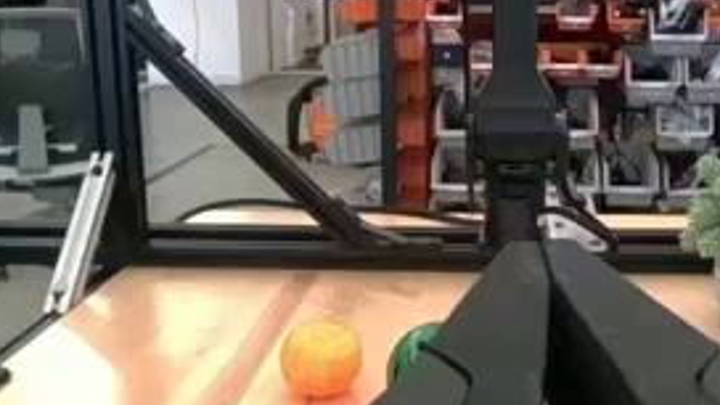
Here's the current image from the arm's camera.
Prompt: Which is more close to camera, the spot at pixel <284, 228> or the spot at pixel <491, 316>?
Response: the spot at pixel <491, 316>

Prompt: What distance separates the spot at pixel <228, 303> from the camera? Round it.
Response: 72 centimeters

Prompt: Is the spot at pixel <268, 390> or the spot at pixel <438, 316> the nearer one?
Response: the spot at pixel <268, 390>

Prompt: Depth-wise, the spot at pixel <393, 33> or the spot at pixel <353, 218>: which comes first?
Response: the spot at pixel <353, 218>

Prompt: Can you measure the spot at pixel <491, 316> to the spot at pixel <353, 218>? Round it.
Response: 71 centimeters

